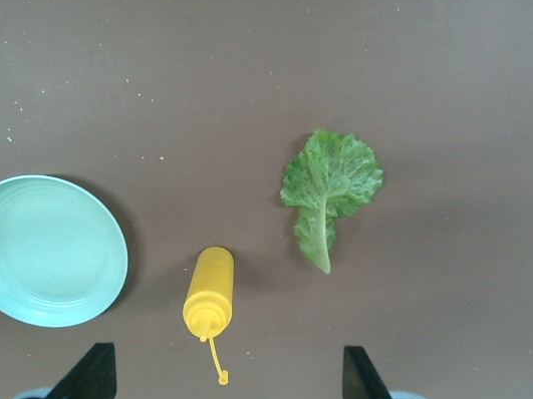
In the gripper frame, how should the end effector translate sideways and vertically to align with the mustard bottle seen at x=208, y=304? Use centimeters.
left by 3.4 centimeters and down by 4.7 centimeters
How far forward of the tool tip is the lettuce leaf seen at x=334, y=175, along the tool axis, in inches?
12.3 inches
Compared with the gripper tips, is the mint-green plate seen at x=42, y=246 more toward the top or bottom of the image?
top
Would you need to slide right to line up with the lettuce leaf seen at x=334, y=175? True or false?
true
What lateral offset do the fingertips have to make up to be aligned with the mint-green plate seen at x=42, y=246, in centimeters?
left by 25.9 centimeters
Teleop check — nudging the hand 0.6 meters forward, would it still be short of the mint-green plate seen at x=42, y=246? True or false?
false
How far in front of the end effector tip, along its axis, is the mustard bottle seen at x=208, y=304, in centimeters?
19.2 centimeters
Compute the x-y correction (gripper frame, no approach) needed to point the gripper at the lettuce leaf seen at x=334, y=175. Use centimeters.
right by 10.5 centimeters and up by 6.9 centimeters
